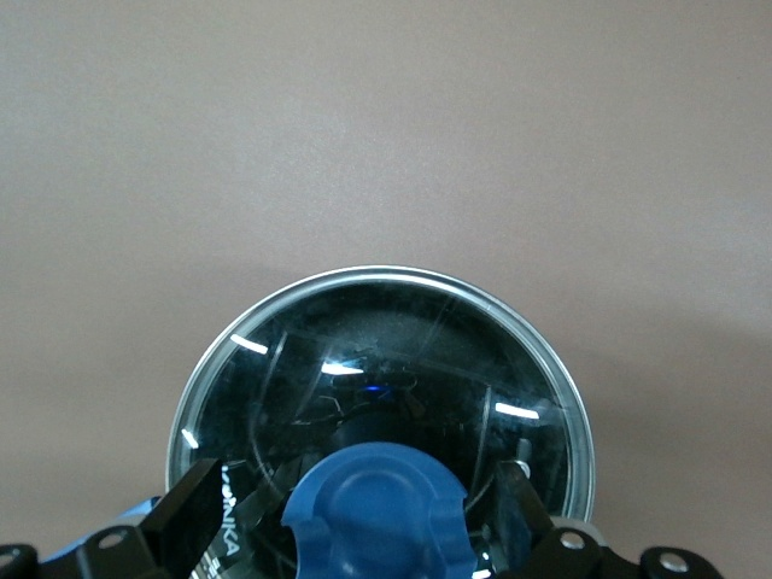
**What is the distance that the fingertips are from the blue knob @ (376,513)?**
Estimated at 2.5 cm.

